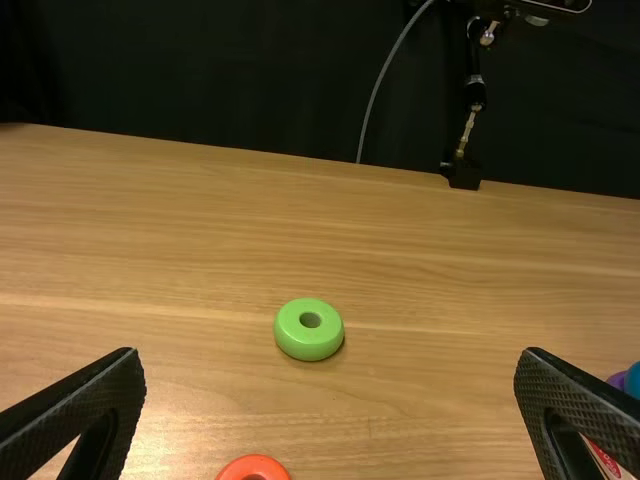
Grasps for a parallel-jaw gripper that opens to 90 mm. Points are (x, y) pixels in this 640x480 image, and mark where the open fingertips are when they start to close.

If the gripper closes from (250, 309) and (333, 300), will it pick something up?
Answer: No

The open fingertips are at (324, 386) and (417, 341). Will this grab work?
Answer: No

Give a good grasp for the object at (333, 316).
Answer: [[259, 326], [355, 344]]

